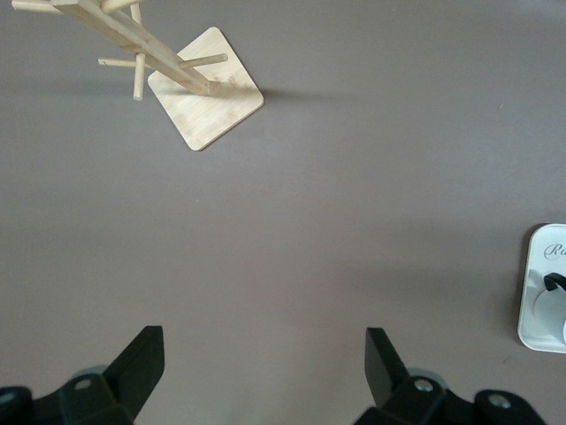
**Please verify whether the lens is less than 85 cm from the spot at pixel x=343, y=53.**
Yes.

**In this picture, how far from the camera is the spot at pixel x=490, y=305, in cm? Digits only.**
59.6

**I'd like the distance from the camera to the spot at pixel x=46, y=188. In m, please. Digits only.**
0.675

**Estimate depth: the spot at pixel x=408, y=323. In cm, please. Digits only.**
61.7

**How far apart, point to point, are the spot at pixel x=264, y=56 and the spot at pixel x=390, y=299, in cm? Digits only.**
48.6

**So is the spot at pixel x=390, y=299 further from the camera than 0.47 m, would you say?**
Yes.

